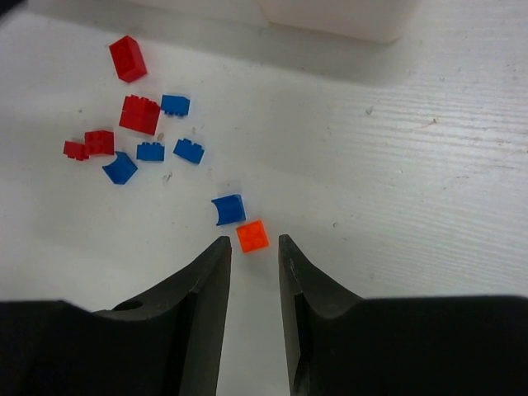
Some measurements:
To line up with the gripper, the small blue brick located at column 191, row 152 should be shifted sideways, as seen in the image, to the right.
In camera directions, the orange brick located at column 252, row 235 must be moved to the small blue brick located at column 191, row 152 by 3.7 centimeters left, 5.0 centimeters up and 0.7 centimeters forward.
